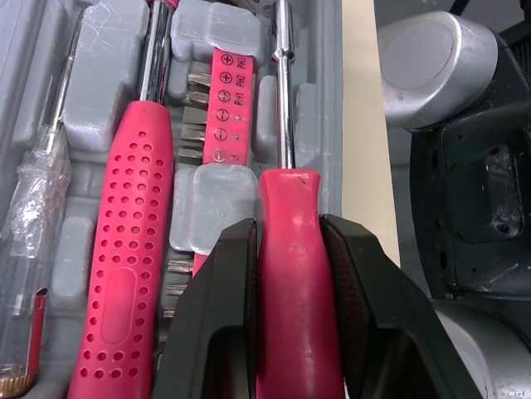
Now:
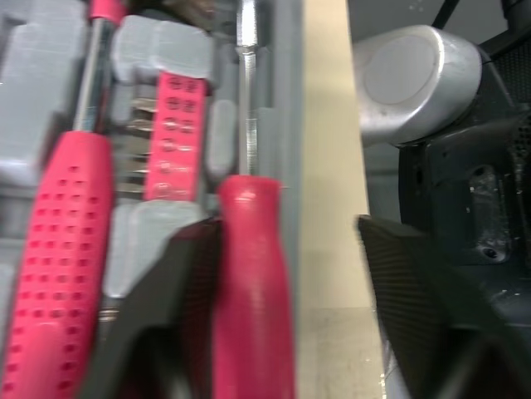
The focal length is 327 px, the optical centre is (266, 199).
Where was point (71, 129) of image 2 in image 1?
[137, 99]
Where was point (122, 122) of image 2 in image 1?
[179, 95]
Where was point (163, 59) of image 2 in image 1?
[216, 37]
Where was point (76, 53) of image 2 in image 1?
[140, 31]
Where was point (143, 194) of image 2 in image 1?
[201, 159]
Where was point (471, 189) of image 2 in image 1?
[487, 167]
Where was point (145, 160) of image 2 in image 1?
[202, 128]
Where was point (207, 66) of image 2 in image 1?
[255, 45]
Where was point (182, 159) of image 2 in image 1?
[235, 127]
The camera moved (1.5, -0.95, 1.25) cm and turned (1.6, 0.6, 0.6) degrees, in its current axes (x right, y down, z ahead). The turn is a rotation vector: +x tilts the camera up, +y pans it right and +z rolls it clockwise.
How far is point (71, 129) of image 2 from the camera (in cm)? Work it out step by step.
In image 1: (137, 99)
Lens distortion: small
Without the rotation = (137, 99) rotated by (-1.6, -0.6, -0.6) degrees = (133, 110)
Shift in x = 133 - 71 = 62 px
Pixels from centre = 133 - 266 = -133 px
Depth = (focal length · move right - pixels from centre · move ahead) / shift = (327 · 1.5 - (-133) · 1.25) / 62 = (490.5 - (-166.25)) / 62 = 656.75 / 62 = 10.6 cm
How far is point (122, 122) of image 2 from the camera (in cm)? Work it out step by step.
In image 1: (179, 95)
Lens distortion: small
Without the rotation = (179, 95) rotated by (-1.6, -0.6, -0.6) degrees = (175, 106)
Shift in x = 175 - 122 = 53 px
Pixels from centre = 175 - 266 = -91 px
Depth = (focal length · move right - pixels from centre · move ahead) / shift = (327 · 1.5 - (-91) · 1.25) / 53 = (490.5 - (-113.75)) / 53 = 604.25 / 53 = 11.4 cm
